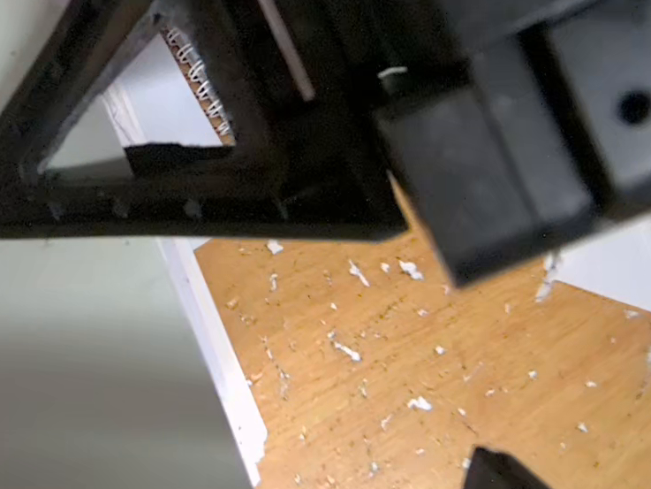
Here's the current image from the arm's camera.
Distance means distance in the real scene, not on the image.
A straight line from pixel (290, 346) to pixel (292, 485) would be 4.5 centimeters long.
Pixel (346, 273) has a depth from the camera of 25.7 centimeters.
Weighing pixel (526, 301) against pixel (290, 346) for camera distance, the nearer is pixel (290, 346).
Relative to the camera, pixel (292, 485) sits at a depth of 23.5 centimeters.
Seen from the camera, pixel (54, 207) lies at a depth of 9.9 centimeters.
As for pixel (440, 475) and pixel (638, 379), the farther away is pixel (638, 379).
